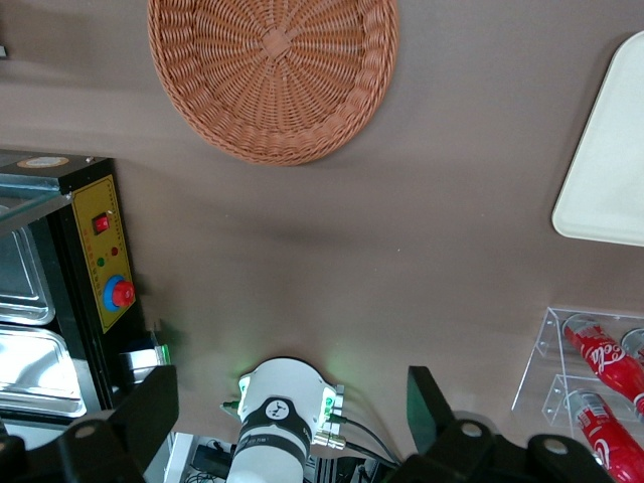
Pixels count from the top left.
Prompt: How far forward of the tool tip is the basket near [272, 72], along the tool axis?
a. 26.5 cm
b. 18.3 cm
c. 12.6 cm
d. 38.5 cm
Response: d.

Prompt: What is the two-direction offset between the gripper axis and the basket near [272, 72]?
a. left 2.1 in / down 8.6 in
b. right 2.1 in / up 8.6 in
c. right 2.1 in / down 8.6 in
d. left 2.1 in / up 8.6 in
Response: d.

